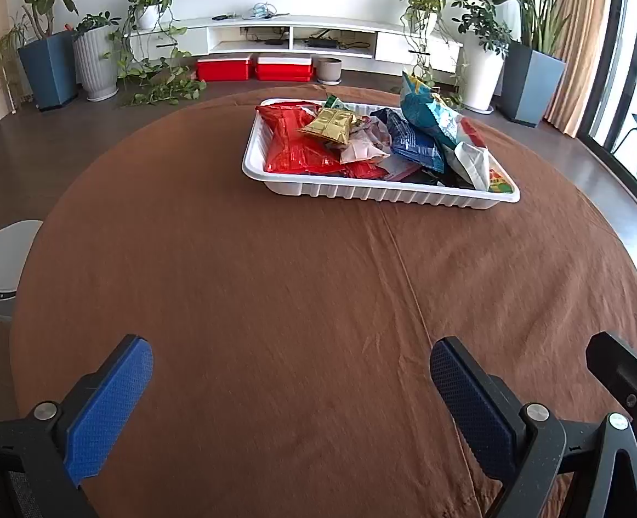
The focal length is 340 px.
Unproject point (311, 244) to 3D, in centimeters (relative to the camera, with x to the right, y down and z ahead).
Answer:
(-0.5, -1.0, 24.2)

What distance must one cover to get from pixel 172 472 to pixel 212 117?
391 millimetres

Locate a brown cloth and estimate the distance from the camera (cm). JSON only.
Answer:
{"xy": [301, 330], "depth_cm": 19.2}

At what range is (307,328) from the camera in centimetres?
19.3

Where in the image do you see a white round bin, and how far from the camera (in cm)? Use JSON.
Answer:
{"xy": [1, 270], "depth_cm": 40.1}

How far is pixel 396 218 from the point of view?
269 mm

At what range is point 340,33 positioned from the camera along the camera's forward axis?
1.77 metres

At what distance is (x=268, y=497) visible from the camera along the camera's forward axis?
124mm

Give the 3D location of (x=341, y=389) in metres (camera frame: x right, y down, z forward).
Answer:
(0.013, 0.068, 0.168)

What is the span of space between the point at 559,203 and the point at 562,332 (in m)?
0.20

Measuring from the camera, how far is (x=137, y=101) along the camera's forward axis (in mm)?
1626

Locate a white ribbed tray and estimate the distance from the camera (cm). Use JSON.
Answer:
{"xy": [378, 191], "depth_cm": 27.3}

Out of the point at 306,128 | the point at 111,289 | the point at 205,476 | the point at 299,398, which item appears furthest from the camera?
the point at 306,128

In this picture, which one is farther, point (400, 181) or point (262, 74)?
point (262, 74)

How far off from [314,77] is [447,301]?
205.5 centimetres

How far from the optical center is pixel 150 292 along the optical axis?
199mm

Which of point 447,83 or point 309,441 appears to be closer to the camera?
point 309,441

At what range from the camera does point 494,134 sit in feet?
1.43

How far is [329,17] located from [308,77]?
0.43 meters

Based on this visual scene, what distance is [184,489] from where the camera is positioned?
0.12 meters
